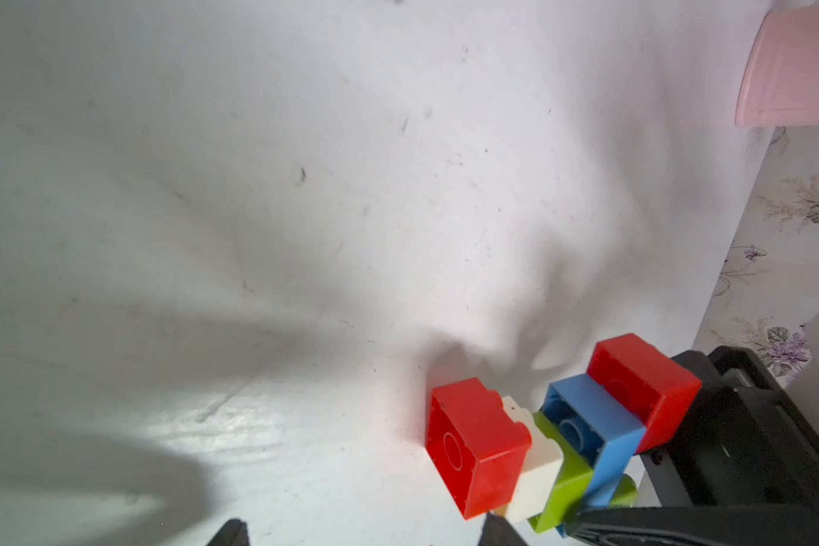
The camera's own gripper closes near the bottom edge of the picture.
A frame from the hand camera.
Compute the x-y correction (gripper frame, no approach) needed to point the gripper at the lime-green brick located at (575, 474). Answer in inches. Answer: 3.1 in right; 1.2 in down
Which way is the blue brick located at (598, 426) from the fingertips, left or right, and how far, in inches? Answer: 3.5 in right
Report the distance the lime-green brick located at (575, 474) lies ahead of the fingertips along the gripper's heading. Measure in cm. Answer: 4.6 cm
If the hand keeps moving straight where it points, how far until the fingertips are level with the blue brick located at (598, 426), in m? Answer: 0.053 m
